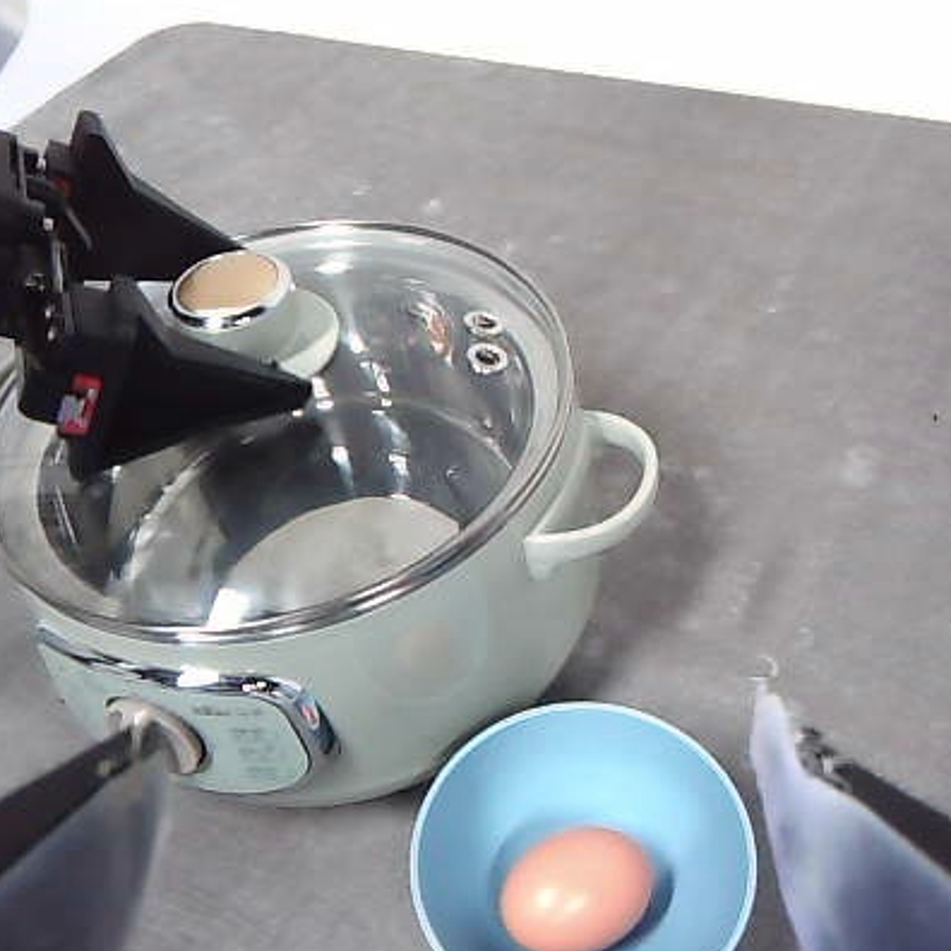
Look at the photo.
Along the gripper's pointing direction, would the blue bowl at (474, 808) lie beyond a 14 cm advance? Yes or no? -> Yes.
Along the gripper's pointing direction, would the egg at (575, 889) lie beyond a 30 cm advance? Yes or no? -> No.
Which way is the egg at (575, 889), left or right of the gripper jaws? -> right
